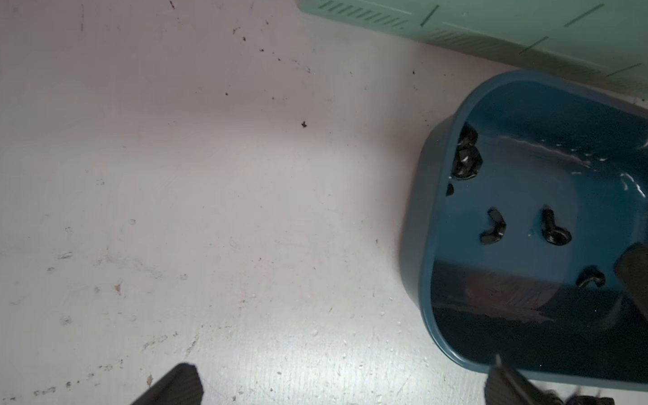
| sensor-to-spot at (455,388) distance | 0.236 metres |
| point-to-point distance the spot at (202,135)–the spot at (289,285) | 0.112 metres |
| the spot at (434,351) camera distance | 0.232 metres |
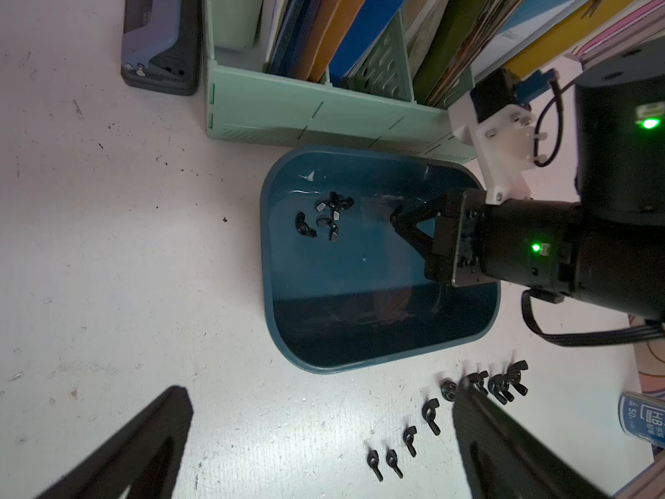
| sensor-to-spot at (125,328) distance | 0.206 metres |
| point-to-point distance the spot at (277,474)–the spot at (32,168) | 0.297 metres |
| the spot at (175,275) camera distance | 0.224 metres |
